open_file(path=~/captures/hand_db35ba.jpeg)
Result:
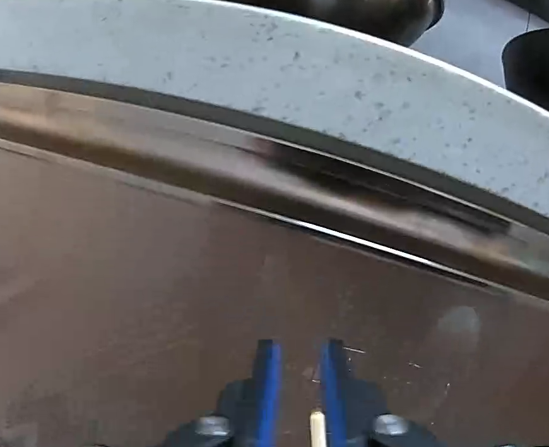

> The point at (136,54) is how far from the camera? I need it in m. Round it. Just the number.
0.15
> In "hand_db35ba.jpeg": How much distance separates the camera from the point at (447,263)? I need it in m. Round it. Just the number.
0.16
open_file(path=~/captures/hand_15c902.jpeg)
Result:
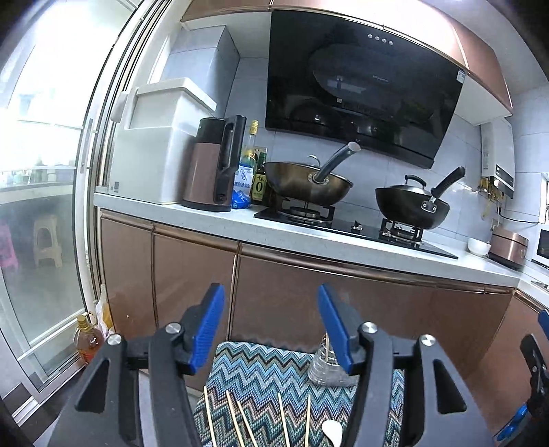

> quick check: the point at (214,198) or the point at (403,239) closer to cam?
point at (214,198)
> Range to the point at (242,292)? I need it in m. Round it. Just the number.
0.52
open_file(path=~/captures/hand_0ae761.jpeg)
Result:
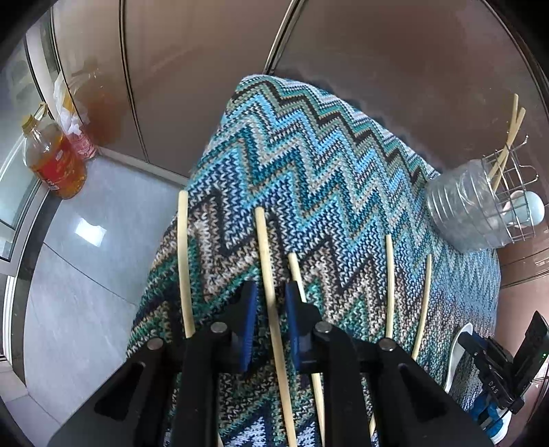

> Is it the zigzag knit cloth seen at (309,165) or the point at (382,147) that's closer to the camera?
zigzag knit cloth seen at (309,165)
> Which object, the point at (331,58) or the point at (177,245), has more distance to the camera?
point at (331,58)
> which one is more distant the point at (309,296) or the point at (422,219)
point at (422,219)
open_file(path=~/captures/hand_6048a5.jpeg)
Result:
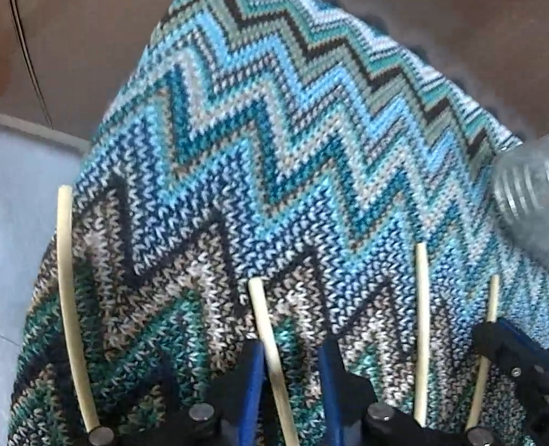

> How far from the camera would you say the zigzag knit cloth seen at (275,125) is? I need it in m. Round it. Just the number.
0.15
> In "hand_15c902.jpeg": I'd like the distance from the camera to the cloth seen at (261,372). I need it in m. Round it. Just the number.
0.44
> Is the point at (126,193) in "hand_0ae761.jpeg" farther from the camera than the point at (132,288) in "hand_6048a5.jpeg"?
yes
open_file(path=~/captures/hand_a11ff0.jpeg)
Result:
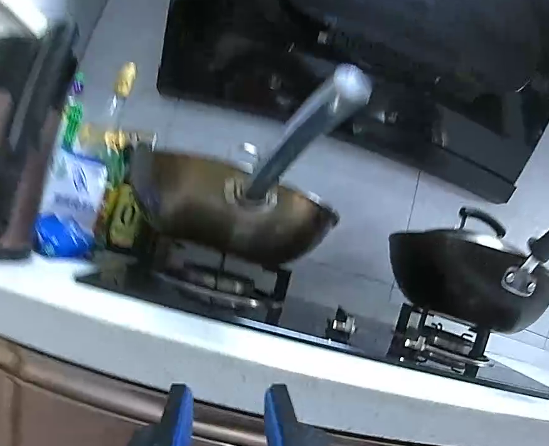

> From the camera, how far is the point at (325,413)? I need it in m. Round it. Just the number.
0.28
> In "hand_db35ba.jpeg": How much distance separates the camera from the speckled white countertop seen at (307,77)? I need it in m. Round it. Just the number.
0.14
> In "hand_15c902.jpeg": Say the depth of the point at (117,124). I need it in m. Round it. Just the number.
0.65
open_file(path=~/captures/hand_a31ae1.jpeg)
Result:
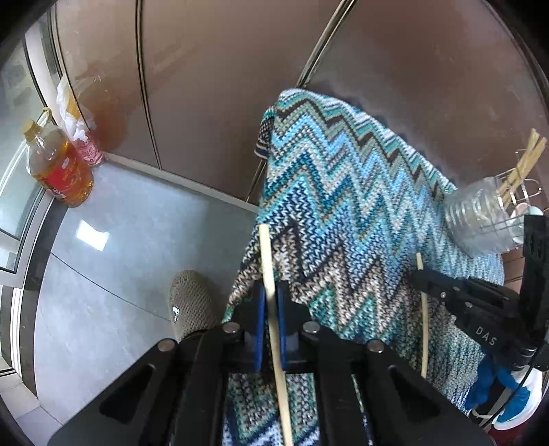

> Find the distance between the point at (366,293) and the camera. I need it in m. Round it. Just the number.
0.14
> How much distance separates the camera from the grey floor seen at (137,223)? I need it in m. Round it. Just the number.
0.54
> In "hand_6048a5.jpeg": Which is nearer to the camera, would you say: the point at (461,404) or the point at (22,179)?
point at (461,404)
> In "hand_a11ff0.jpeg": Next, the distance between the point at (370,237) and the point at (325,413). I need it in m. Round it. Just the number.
0.66
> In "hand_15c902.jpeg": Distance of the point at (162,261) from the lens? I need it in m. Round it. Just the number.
0.54
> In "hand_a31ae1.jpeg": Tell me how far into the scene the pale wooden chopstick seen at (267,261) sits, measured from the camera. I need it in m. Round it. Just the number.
0.12
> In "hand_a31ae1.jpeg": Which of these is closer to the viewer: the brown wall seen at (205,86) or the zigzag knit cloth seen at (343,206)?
zigzag knit cloth
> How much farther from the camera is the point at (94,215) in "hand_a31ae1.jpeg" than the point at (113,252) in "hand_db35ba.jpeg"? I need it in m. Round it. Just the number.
0.32
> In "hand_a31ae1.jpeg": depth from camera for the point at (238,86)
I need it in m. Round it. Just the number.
0.24
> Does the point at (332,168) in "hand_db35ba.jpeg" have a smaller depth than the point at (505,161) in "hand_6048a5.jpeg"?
yes
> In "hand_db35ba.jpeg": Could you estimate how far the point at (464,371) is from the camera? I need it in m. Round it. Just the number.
0.17
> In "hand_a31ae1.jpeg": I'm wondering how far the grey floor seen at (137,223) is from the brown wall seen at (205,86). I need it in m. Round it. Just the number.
0.46
